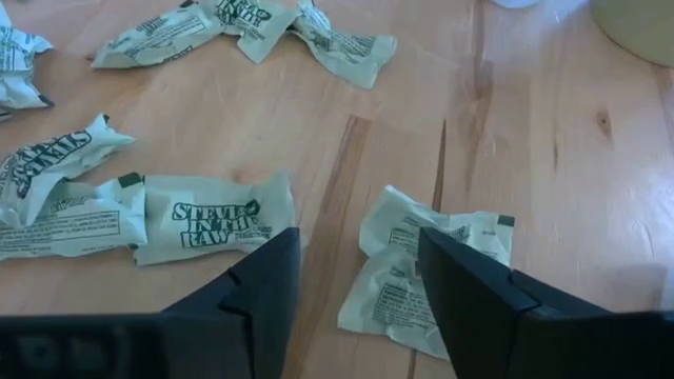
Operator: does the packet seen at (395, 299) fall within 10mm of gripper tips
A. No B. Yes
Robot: A. No
